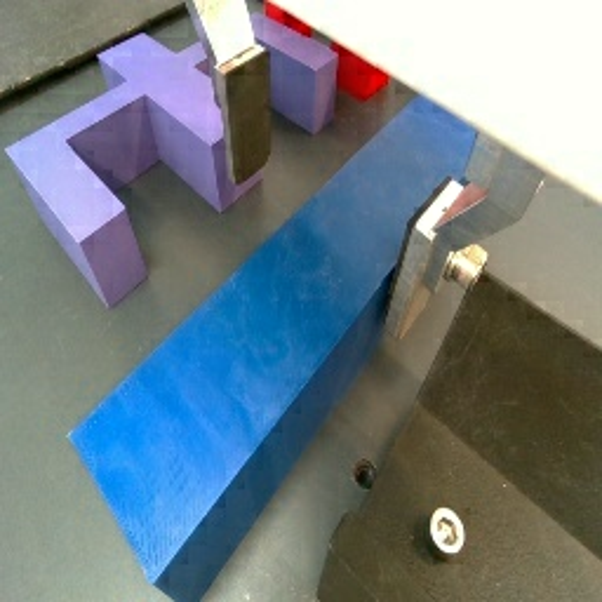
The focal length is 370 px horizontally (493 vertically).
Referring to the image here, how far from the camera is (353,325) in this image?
0.366ft

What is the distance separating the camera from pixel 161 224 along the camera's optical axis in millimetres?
183

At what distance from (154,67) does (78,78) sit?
0.308 ft

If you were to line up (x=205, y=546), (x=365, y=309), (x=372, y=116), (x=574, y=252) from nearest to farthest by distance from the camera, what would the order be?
(x=205, y=546) < (x=365, y=309) < (x=574, y=252) < (x=372, y=116)

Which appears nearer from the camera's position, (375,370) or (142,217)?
(375,370)

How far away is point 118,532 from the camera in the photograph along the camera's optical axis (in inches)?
4.54

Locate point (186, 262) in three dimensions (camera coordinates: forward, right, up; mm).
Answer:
(171, -50, 14)

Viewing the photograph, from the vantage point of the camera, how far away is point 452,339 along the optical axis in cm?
12.3

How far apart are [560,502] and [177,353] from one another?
119mm

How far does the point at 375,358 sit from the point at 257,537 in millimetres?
66

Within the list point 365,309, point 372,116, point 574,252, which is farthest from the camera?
point 372,116

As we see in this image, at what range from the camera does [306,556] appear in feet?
0.369

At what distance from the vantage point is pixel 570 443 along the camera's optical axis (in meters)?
0.108

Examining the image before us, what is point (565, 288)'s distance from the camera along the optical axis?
16.4 cm

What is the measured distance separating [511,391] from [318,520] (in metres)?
0.068

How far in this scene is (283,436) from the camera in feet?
0.337

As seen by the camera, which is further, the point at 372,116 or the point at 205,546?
the point at 372,116

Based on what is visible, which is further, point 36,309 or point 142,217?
point 142,217

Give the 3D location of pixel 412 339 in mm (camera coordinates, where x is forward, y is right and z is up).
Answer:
(151, 49, -11)

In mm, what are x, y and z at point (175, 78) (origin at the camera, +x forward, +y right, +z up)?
(192, -62, 89)

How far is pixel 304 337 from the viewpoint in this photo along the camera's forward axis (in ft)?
0.349

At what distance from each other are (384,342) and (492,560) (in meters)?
0.066

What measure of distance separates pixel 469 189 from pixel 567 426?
0.061 meters
